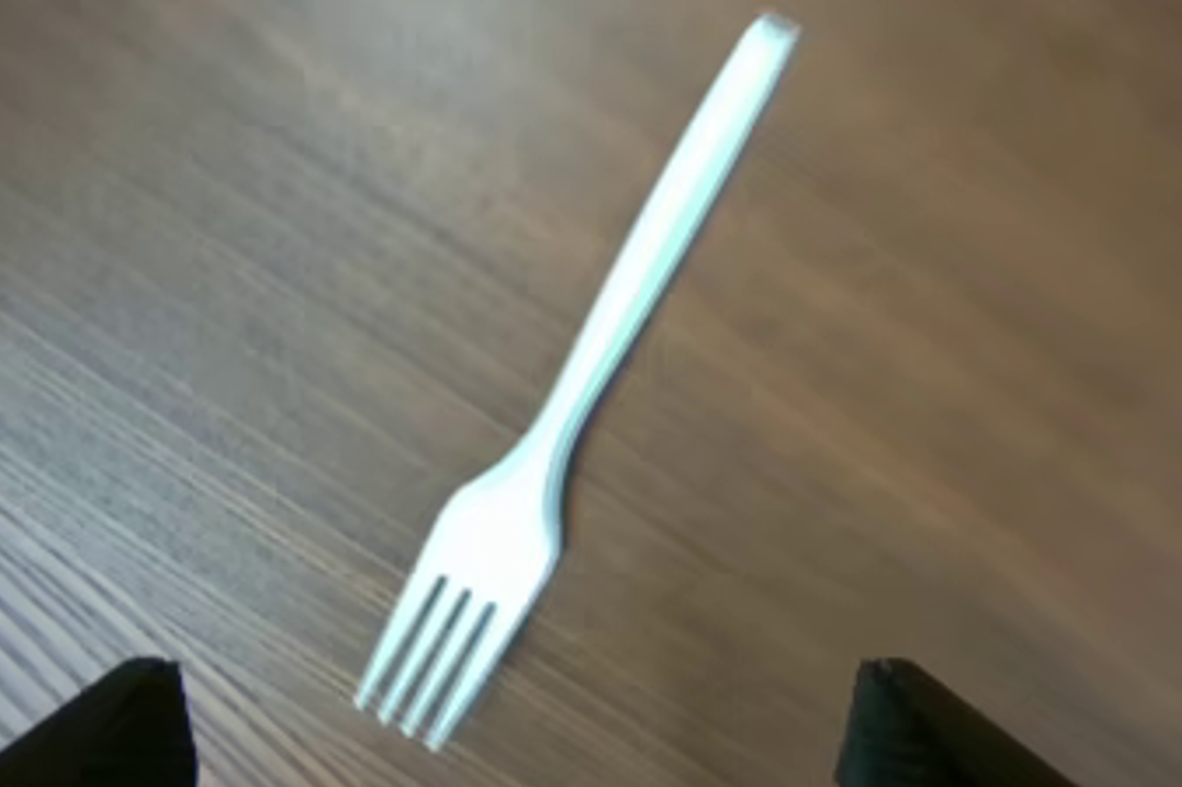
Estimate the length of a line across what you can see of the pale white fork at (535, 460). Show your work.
Actual size ~ 17.7 cm
Edges: (403, 726), (755, 22)
Size in the image = sqrt((755 - 403)**2 + (726 - 22)**2) = 787 px
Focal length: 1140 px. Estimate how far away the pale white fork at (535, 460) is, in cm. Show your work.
Depth = focal length * actual size / size in the image = 1140 * 17.7 / 787 = 25.6 cm
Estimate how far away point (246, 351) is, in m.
0.26
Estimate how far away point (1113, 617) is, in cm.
23.8
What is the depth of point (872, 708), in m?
0.09
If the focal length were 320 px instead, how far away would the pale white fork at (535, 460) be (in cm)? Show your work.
Depth = focal length * actual size / size in the image = 320 * 17.7 / 787 = 7.2 cm
